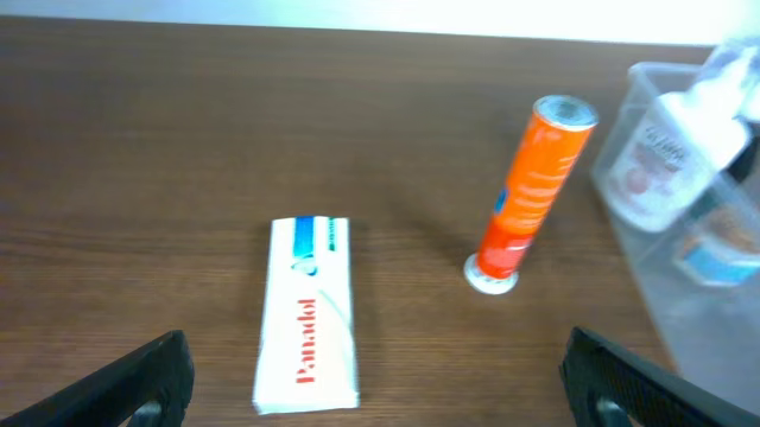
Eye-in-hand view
Prompt: Which way, up or down in the wrist camera picture, should the jaws move so they point straight at the white Panadol box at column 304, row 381?
Response: Should be down.

Prompt: The white Panadol box, left or right of the fingertips, and how much?
Response: For the white Panadol box: 3.8 centimetres left.

Prompt: Would the white Panadol box remain out ahead of the end effector after it moves 10 centimetres forward? Yes or no?
Response: no

